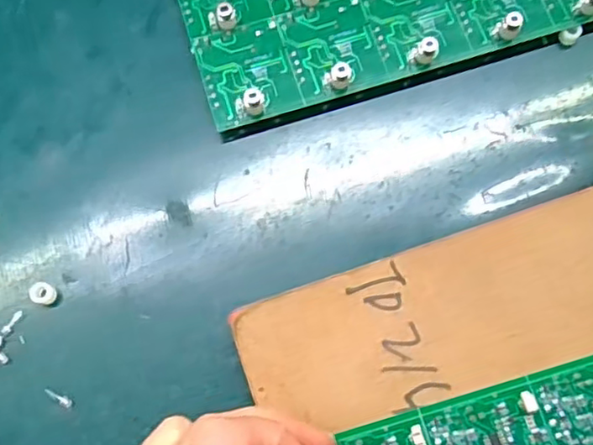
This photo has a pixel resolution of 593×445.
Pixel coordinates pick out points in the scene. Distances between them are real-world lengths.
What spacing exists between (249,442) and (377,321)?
0.302ft

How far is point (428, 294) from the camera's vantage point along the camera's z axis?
0.265 metres

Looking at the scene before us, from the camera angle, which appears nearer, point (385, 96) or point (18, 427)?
point (18, 427)

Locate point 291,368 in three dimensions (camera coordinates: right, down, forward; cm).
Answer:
(-0.2, 6.2, 25.9)

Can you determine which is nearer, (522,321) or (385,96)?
(522,321)

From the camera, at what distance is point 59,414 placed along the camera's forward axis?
0.276 metres

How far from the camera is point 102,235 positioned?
0.975ft

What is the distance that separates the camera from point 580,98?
0.305 m

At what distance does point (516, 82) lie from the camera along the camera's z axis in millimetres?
313

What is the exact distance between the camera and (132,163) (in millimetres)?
308

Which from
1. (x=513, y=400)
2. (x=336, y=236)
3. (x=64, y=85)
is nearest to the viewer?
(x=513, y=400)

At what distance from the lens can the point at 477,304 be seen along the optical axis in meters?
0.261

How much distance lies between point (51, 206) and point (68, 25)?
104 mm

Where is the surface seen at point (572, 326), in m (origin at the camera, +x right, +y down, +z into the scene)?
(0.117, 0.044, 0.257)

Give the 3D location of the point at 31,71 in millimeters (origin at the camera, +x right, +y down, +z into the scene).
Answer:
(-141, -80, 325)

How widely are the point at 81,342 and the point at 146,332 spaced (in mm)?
30

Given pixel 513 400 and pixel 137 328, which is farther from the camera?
pixel 137 328

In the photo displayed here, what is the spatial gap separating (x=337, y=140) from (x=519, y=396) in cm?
14.5

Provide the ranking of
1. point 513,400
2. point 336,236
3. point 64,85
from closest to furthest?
point 513,400
point 336,236
point 64,85

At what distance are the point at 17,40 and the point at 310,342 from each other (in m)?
0.227

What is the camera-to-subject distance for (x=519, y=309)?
260 mm

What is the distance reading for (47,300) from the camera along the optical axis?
0.285 m

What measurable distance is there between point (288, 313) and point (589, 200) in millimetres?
146
